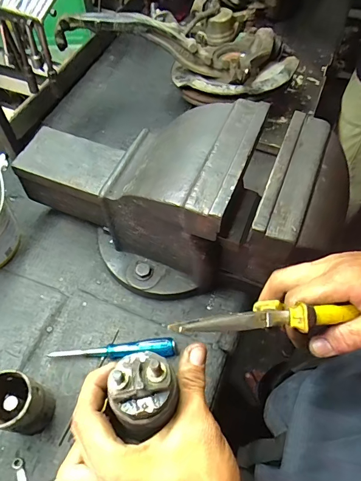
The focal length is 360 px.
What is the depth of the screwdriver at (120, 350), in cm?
56.3
